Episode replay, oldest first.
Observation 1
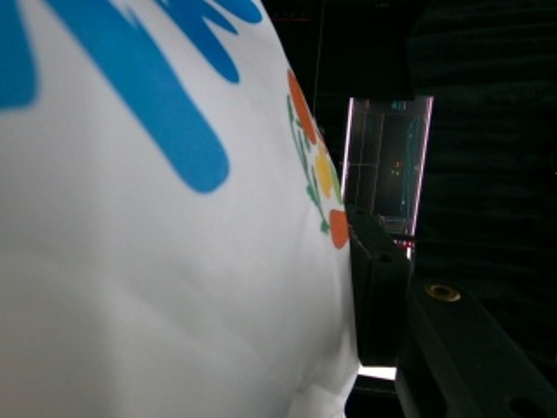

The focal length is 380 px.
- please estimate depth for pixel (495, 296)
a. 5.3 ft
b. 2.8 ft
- a
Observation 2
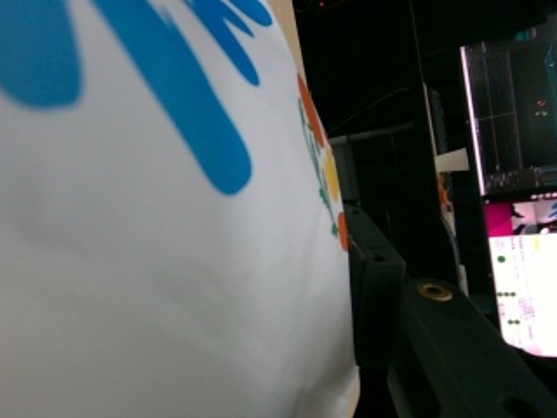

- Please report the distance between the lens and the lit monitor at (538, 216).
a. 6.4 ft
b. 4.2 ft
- b
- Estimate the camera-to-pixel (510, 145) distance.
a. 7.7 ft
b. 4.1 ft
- b
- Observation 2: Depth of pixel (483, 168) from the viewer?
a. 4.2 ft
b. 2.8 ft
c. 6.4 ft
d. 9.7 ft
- a
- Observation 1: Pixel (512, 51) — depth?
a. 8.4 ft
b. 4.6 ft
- b
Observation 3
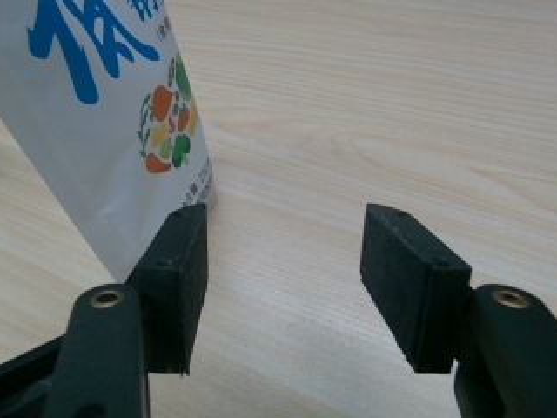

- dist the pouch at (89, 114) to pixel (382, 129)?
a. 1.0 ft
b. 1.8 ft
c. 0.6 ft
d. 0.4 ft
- c
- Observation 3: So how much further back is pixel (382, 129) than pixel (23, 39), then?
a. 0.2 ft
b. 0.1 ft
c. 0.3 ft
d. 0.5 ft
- d
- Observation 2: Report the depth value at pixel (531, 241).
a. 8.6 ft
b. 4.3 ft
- b
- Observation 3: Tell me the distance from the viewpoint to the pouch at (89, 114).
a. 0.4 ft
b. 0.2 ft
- a
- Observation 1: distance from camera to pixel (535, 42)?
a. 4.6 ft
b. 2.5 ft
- a
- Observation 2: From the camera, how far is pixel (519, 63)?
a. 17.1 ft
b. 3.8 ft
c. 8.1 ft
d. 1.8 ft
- b
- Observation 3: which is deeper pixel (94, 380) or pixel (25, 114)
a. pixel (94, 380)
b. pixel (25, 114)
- b
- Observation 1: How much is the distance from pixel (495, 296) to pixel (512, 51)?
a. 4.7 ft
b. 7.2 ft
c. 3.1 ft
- c
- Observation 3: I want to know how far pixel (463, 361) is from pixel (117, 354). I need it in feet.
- 0.2 ft
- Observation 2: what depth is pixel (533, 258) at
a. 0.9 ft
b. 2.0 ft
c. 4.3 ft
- c
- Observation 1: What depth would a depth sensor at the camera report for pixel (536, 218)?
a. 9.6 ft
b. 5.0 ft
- b
